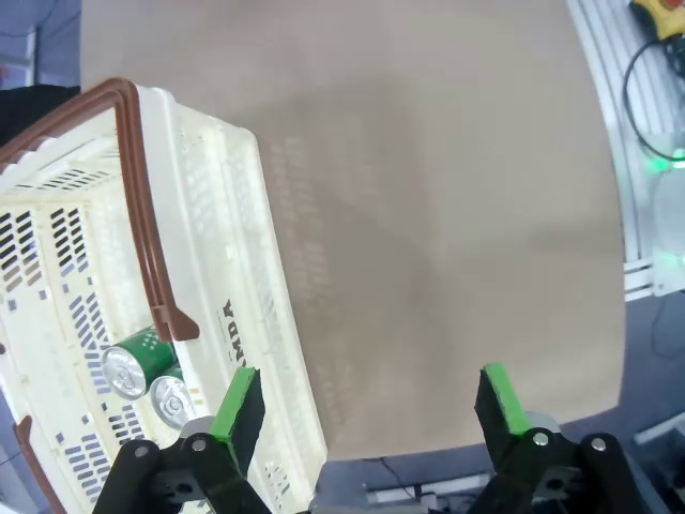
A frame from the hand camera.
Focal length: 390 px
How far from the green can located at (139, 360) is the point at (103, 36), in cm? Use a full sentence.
The Euclidean distance from the point at (103, 36) to the green can located at (139, 360) measures 41.7 cm.
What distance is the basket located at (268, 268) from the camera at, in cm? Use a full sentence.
The basket located at (268, 268) appears at a camera distance of 36.8 cm.
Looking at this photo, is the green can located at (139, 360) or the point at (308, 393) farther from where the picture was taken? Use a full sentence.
Of the green can located at (139, 360) and the point at (308, 393), the camera is farther from the point at (308, 393).
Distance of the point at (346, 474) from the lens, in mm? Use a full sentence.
The point at (346, 474) is at a depth of 1379 mm.
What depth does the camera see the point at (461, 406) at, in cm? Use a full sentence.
In camera coordinates, the point at (461, 406) has a depth of 38.7 cm.
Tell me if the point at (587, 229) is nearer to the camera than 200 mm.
No
